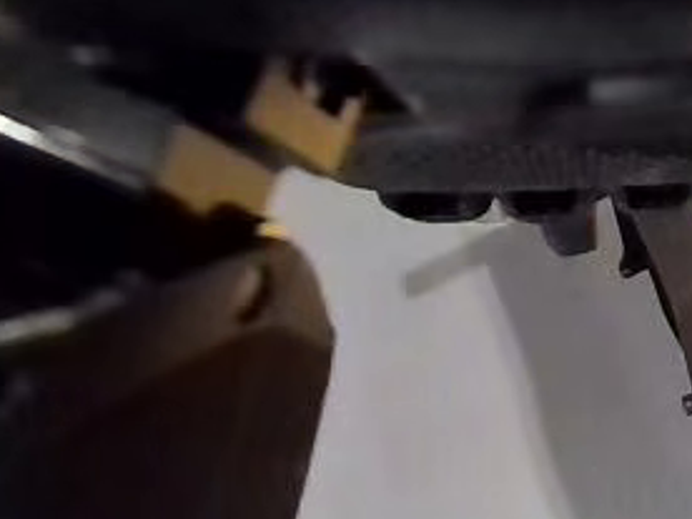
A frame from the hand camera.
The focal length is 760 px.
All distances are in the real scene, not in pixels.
pixel (655, 61)–pixel (618, 445) distance ... 68.4cm
pixel (129, 394) distance from lens ... 5.5cm
pixel (618, 445) distance from viewpoint ... 66.7cm
farther-by pixel (472, 495) vs pixel (655, 61) ... 66.3cm
pixel (292, 369) to pixel (302, 61) dist ... 2.6cm
pixel (292, 369) depth estimate ... 7.0cm
pixel (229, 46) z distance from camera ... 5.9cm
depth of pixel (302, 61) ... 5.9cm
